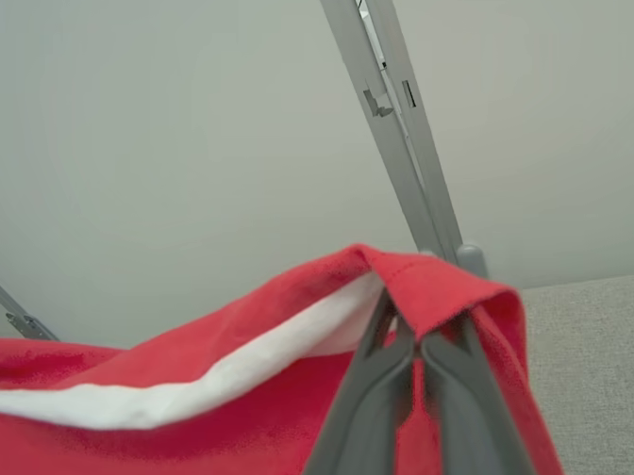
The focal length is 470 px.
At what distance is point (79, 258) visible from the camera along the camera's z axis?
1013mm

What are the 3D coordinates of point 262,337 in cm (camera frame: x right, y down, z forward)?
(-1.4, 2.7, 13.0)

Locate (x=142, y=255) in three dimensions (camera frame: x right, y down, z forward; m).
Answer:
(-0.324, 0.035, 0.946)

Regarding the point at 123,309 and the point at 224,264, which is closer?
the point at 224,264

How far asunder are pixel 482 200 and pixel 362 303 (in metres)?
0.57

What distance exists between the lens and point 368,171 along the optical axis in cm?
67.1

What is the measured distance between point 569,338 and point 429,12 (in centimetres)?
39.4

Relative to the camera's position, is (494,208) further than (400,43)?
Yes

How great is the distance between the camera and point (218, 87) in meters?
0.67

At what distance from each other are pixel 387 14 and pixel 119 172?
0.52m

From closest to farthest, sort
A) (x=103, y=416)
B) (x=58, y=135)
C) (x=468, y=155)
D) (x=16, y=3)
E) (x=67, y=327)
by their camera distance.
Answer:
(x=103, y=416) < (x=468, y=155) < (x=16, y=3) < (x=58, y=135) < (x=67, y=327)

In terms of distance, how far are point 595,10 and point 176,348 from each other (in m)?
0.53

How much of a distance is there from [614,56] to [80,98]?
0.74 m

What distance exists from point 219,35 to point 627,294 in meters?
0.56

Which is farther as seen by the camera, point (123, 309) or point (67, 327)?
point (67, 327)

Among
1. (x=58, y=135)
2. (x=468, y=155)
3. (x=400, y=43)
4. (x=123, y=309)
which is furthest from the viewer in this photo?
(x=123, y=309)

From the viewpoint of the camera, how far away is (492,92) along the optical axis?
1.795 feet

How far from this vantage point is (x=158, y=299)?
1.01 metres

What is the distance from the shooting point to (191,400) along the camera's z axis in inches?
5.55

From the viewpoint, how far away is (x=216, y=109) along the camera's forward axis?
0.70m

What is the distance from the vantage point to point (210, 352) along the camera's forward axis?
0.473 ft

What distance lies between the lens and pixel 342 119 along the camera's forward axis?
63.8cm

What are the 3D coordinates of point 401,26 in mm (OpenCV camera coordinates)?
(98, -249, 544)
